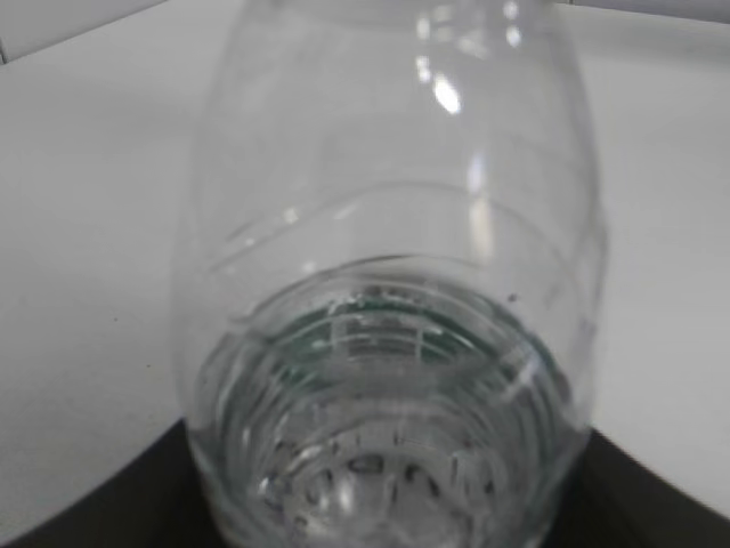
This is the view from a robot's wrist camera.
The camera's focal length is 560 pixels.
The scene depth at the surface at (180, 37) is 0.416 m.
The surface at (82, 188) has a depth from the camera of 0.270 m.
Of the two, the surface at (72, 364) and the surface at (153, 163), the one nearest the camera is the surface at (72, 364).
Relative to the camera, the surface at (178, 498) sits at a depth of 0.080 m.
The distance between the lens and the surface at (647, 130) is 0.334 m.
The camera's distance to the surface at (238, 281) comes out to 0.233 m.
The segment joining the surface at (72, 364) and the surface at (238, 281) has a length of 0.067 m.
